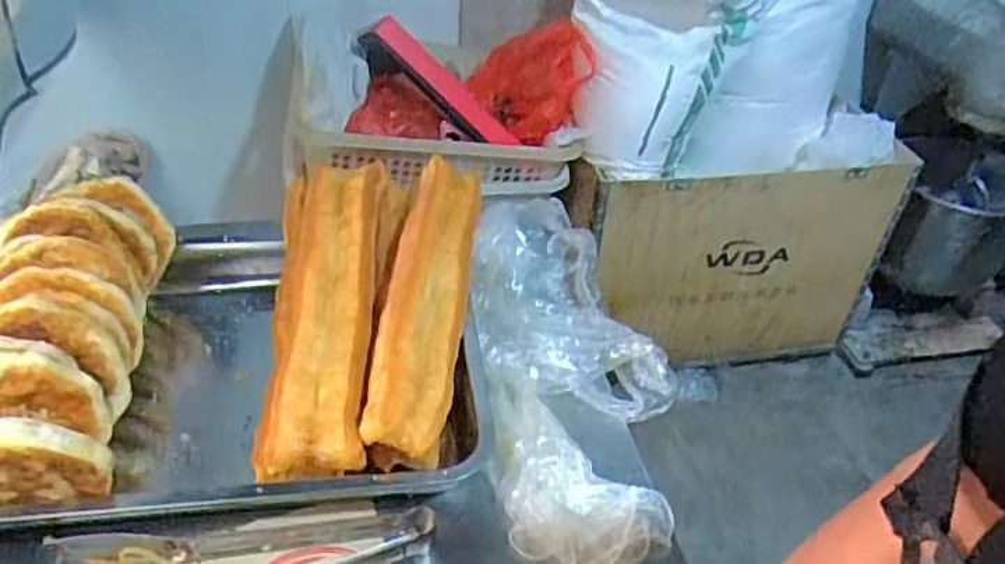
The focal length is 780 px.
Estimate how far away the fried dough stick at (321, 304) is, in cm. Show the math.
Endpoints: (329, 166), (304, 478)
Physical span ≈ 24.4 cm
Span in pixels = √((329 - 304)² + (478 - 166)²) = 313 px
Distance = focal length · physical span / span in pixels = 780 · 24.4 / 313 = 60.8 cm
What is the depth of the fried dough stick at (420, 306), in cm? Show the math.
Endpoints: (449, 161), (398, 452)
Physical span ≈ 23.3 cm
Span in pixels = √((449 - 398)² + (452 - 161)²) = 295 px
Distance = focal length · physical span / span in pixels = 780 · 23.3 / 295 = 61.6 cm
